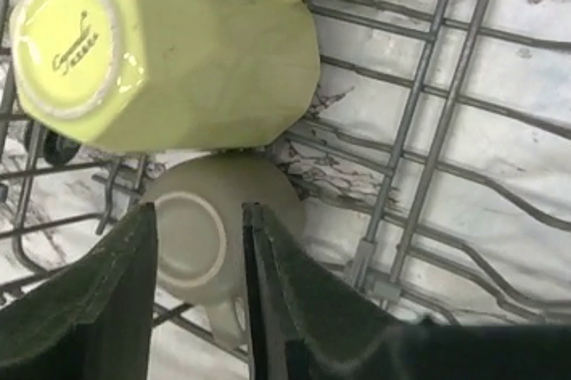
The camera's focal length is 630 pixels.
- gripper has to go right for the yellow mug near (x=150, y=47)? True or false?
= False
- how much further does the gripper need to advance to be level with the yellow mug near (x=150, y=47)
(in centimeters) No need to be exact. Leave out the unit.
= 6
